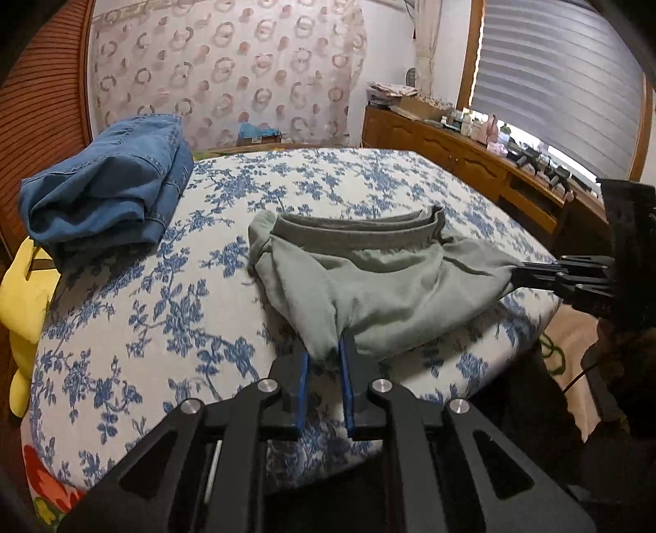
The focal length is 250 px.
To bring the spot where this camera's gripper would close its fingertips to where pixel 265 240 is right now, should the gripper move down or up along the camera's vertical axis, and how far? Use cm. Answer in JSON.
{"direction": "up", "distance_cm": 5.7}

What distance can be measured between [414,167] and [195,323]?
47.7 centimetres

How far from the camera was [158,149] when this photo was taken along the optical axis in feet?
0.680

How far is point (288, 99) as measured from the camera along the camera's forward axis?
5.578ft

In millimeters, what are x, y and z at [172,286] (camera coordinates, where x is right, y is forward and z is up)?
(-125, 178, -12)

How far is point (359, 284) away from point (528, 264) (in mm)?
163

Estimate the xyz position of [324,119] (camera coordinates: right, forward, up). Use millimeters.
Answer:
(-10, 1911, 1333)

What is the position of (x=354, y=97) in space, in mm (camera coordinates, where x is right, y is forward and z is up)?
(258, 1885, 1583)

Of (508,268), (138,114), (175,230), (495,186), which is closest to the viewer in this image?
(508,268)

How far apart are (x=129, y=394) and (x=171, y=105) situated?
212.3 cm

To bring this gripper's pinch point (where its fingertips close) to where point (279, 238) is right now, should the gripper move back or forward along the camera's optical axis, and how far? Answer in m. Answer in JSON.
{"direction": "forward", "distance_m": 0.041}

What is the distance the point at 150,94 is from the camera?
118.9 cm

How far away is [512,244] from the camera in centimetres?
29.9

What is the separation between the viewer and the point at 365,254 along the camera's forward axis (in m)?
0.175

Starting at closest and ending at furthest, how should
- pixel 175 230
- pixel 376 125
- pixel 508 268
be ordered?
pixel 508 268, pixel 175 230, pixel 376 125

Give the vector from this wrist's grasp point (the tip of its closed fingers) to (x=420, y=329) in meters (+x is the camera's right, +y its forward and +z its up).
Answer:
(0.054, 0.005, 0.002)

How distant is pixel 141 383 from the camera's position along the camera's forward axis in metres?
0.117

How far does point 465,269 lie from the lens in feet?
0.595

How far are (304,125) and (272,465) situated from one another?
2260 mm

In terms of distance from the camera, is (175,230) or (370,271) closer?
(370,271)

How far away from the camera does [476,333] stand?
178 millimetres

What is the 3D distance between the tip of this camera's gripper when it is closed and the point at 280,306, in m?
0.032

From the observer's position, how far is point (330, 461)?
10.6cm

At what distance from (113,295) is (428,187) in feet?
1.506

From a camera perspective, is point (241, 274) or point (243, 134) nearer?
point (241, 274)

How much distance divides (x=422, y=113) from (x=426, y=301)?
192.4 centimetres

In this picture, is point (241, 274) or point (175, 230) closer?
point (241, 274)
